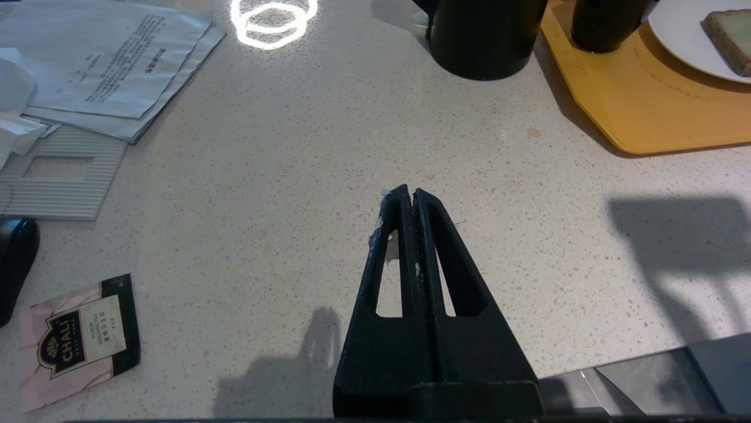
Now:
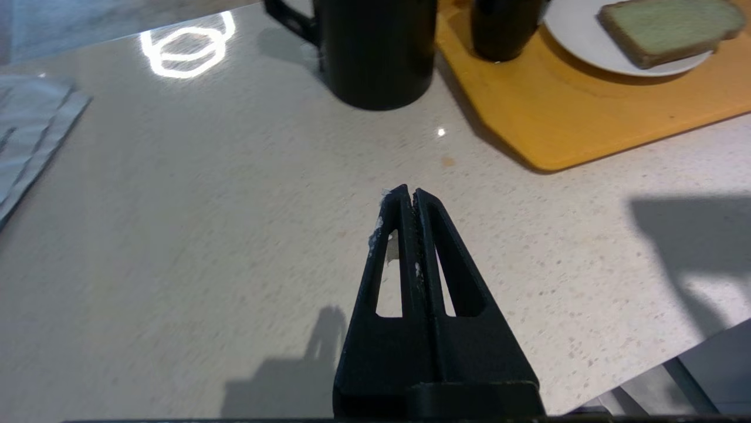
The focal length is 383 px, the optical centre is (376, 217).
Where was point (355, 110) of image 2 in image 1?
[454, 76]
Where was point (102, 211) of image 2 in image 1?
[228, 126]
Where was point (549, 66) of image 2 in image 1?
[644, 63]
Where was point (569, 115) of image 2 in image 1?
[658, 109]
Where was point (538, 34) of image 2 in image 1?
[638, 31]
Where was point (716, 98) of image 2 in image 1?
out of view
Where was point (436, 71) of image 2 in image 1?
[533, 54]
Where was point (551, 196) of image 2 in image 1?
[628, 177]
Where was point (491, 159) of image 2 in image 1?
[576, 137]
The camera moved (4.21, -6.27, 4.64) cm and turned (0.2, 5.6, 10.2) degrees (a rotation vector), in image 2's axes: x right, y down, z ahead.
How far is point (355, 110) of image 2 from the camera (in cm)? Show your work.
Match in image 1: (454, 76)
Lens distortion: small
Corrected for the turn = (454, 76) rotated by (-0.2, -5.6, -10.2) degrees = (390, 71)
Shift in y = 71 - 110 = -39 px
Pixels from centre = 71 - 217 = -146 px
Depth = (focal length · move down - pixels from centre · move ahead) / shift = (383 · (-6.27) - (-146) · 4.64) / (-39) = (-2401.41 - (-677.44)) / (-39) = -1723.97 / (-39) = 44.2 cm
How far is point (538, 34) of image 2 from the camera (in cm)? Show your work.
Match in image 1: (638, 31)
Lens distortion: small
Corrected for the turn = (638, 31) rotated by (-0.2, -5.6, -10.2) degrees = (552, 5)
Shift in y = 5 - 34 = -29 px
Pixels from centre = 5 - 217 = -212 px
Depth = (focal length · move down - pixels from centre · move ahead) / shift = (383 · (-6.27) - (-212) · 4.64) / (-29) = (-2401.41 - (-983.68)) / (-29) = -1417.73 / (-29) = 48.9 cm
